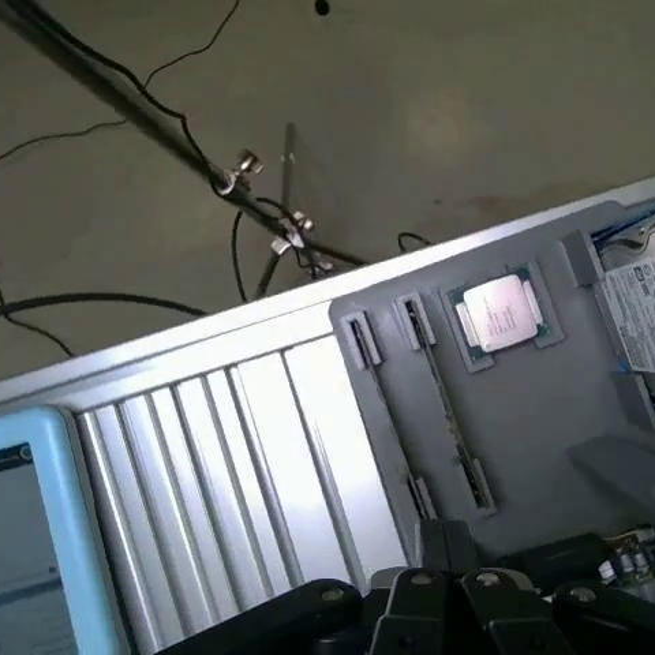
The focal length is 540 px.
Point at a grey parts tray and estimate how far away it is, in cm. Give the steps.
Pixel: (542, 396)
Edge pixels: (374, 451), (614, 365)
Apparent size = sqrt((614 - 374)^2 + (451 - 365)^2) = 255 px
Physical size ≈ 16.7 cm
Depth = focal length * physical size / apparent size = 540 * 16.7 / 255 = 35.4 cm
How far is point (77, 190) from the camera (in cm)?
124.1
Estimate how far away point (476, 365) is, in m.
0.341
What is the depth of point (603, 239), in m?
0.311
